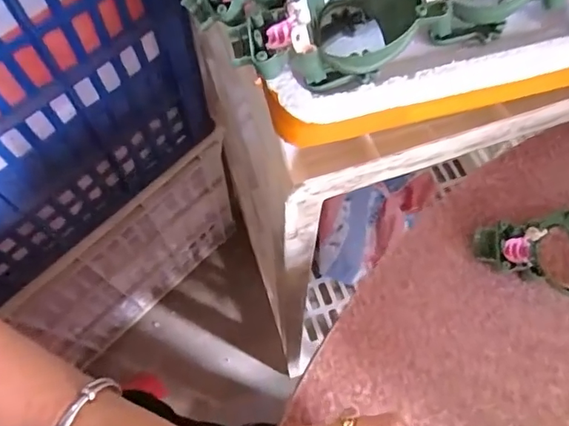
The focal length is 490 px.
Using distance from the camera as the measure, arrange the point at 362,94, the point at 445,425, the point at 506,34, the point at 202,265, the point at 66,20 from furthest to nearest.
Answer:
the point at 202,265, the point at 66,20, the point at 445,425, the point at 506,34, the point at 362,94

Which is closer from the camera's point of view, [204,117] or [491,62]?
[491,62]

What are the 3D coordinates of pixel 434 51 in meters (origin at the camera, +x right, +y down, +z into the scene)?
(0.084, -0.091, 0.274)

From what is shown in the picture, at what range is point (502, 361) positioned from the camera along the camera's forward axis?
0.314 m

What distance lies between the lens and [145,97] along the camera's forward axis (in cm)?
62.8

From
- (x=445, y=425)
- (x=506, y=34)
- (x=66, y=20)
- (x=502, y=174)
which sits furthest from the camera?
(x=66, y=20)

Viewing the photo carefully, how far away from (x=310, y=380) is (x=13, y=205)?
422 millimetres

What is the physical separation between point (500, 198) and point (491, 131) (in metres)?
0.097

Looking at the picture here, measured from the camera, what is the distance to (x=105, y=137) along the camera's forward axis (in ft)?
2.040

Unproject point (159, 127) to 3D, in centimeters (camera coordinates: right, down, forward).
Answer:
(-17.6, -12.0, 68.7)

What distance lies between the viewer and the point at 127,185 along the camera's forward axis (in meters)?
0.702

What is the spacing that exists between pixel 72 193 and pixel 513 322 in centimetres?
53.5

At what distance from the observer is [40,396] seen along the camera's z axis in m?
0.293

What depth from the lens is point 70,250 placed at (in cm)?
67.3

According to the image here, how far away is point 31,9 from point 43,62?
0.057 meters

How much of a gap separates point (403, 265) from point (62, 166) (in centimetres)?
44.9

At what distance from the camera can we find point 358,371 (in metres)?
0.314

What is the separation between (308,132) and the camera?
250 mm

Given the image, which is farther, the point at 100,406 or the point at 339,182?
the point at 100,406

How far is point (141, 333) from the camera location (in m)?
1.080

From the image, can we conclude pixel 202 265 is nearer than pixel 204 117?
No

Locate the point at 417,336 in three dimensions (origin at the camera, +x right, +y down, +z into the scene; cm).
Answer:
(8.9, 8.2, 32.4)

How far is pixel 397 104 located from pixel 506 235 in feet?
0.488
